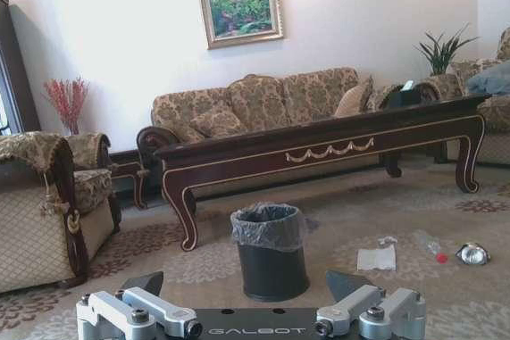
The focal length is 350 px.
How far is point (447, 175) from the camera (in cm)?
232.9
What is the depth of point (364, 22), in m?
3.659
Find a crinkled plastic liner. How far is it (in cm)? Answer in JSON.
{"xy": [271, 226], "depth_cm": 105.3}
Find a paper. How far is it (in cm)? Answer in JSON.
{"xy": [370, 259], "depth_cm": 127.7}
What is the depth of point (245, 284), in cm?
117.3
